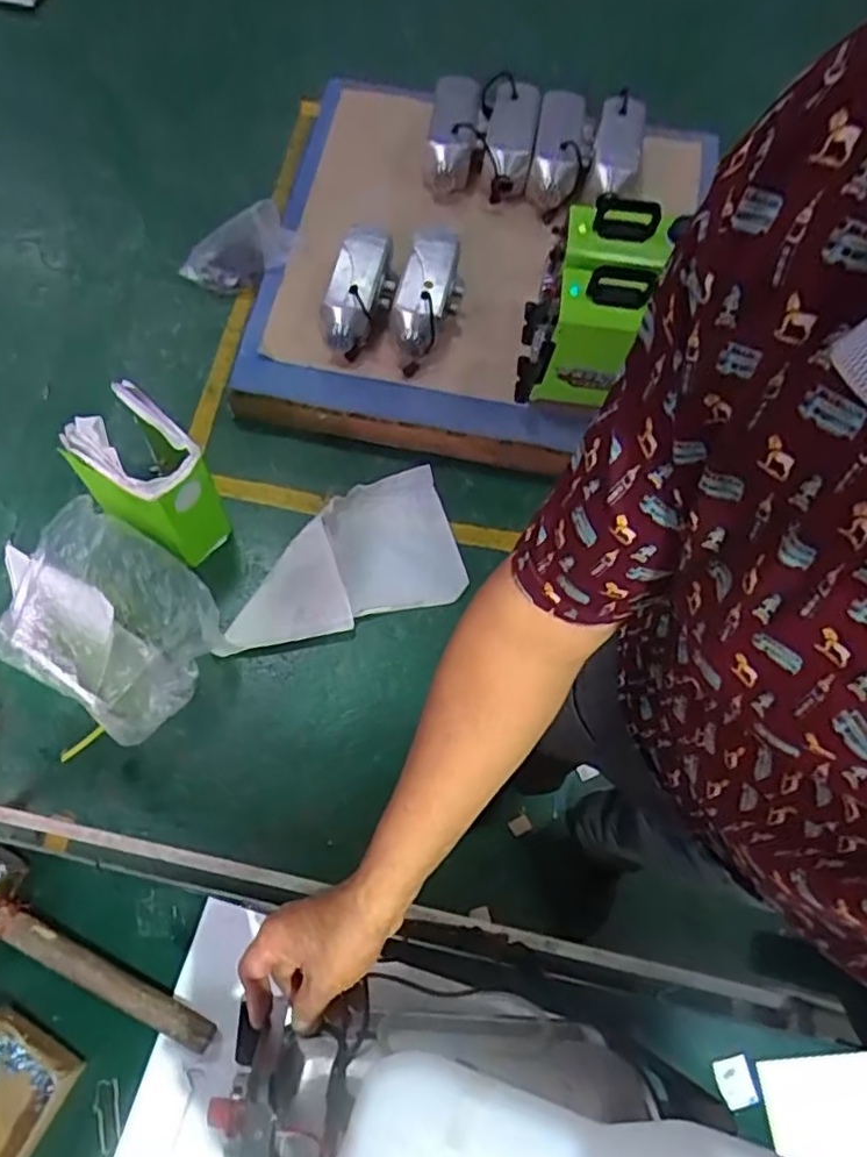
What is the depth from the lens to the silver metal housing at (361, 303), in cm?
158.9
